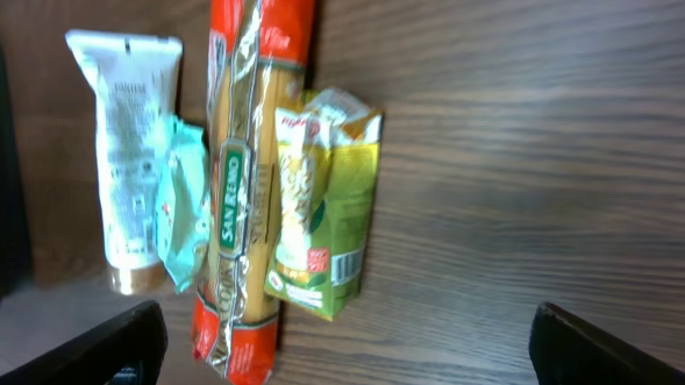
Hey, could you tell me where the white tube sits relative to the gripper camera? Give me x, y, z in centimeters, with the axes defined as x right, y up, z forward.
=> (-16.5, 9.2, 28.4)
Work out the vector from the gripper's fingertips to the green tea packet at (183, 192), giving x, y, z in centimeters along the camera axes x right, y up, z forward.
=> (-11.8, 2.9, 17.7)
